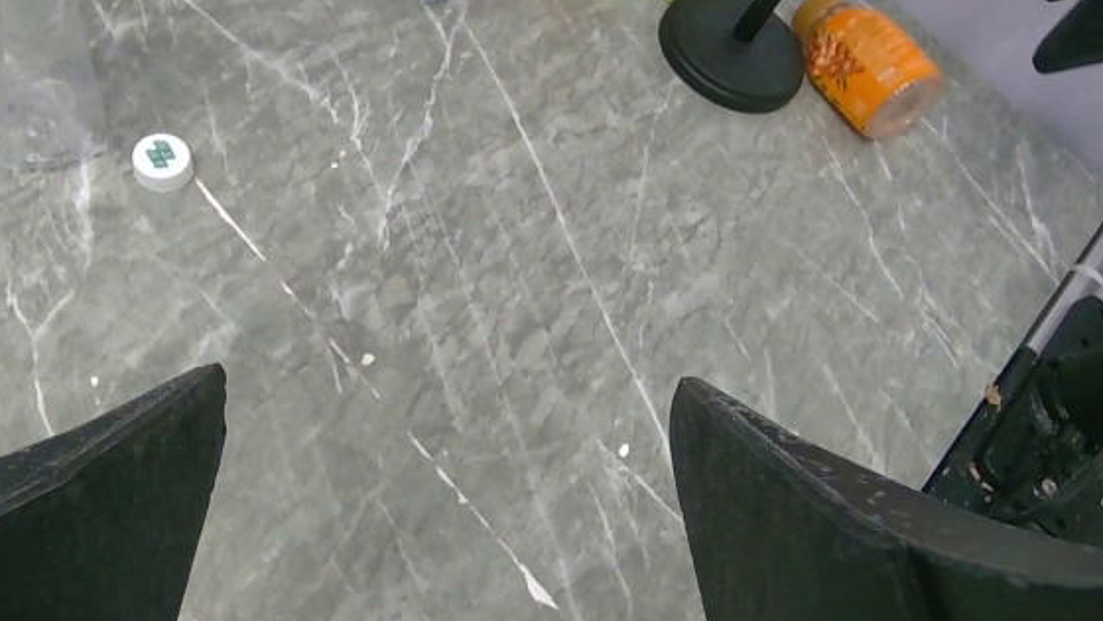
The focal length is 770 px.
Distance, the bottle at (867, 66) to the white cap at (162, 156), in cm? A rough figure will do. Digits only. 47
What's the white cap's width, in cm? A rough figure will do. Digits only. 3
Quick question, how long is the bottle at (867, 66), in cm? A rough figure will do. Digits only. 12
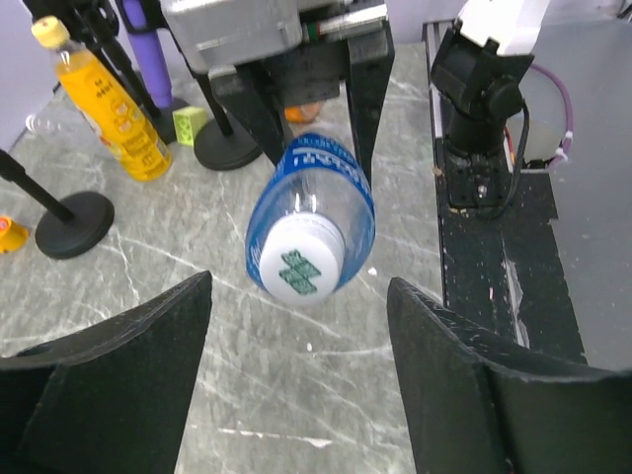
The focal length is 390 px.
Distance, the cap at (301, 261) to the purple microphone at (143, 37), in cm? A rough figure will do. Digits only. 41
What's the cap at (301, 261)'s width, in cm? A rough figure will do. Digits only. 3
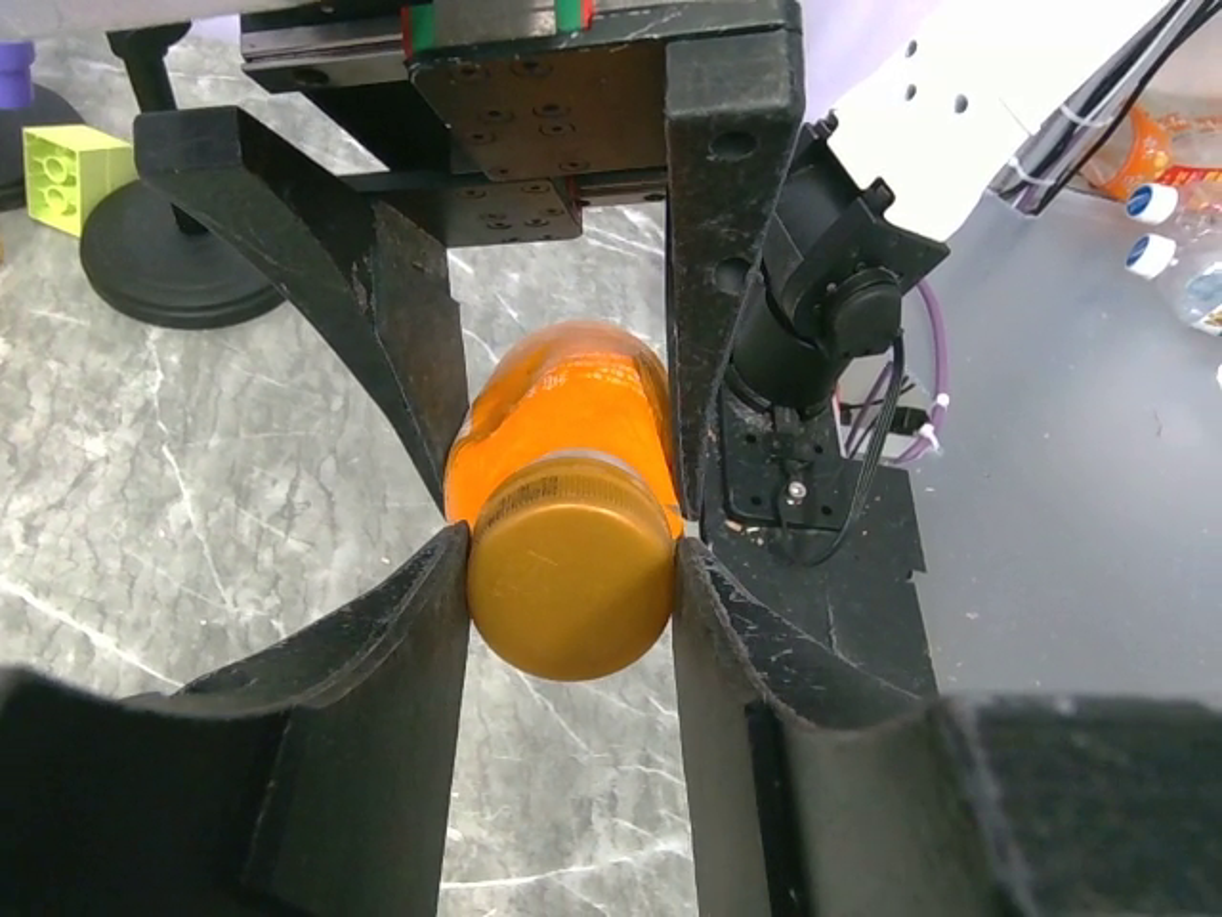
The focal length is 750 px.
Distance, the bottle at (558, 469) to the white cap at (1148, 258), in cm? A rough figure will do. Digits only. 62
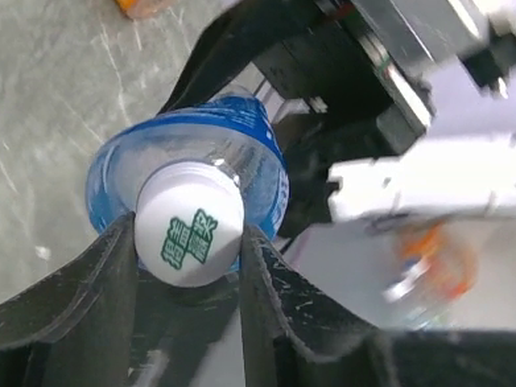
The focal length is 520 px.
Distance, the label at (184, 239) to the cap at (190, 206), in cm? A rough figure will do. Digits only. 1
